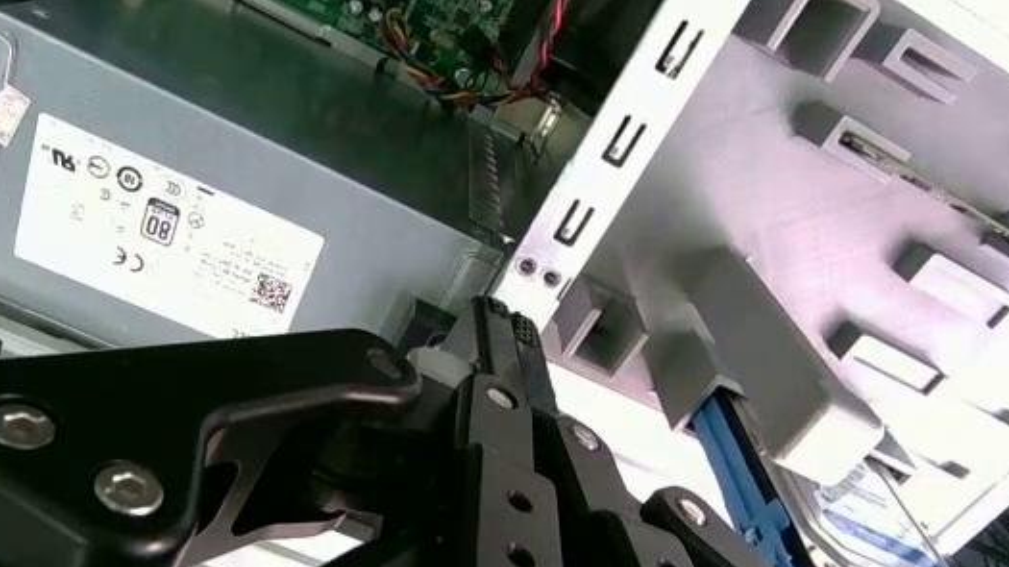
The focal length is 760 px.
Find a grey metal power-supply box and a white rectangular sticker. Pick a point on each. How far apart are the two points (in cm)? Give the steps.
Grey metal power-supply box: at (183, 168), depth ~ 19.6 cm
White rectangular sticker: at (116, 223), depth ~ 20.4 cm
Gap across the image ~ 2.4 cm
Depth gap = 20.4 - 19.6 = 0.8 cm
Total distance = sqrt(gap across the image**2 + depth gap**2) = sqrt(2.4**2 + 0.8**2) = 2.5 cm
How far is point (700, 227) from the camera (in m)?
0.356
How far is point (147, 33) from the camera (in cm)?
21.5
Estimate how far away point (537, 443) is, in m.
0.126
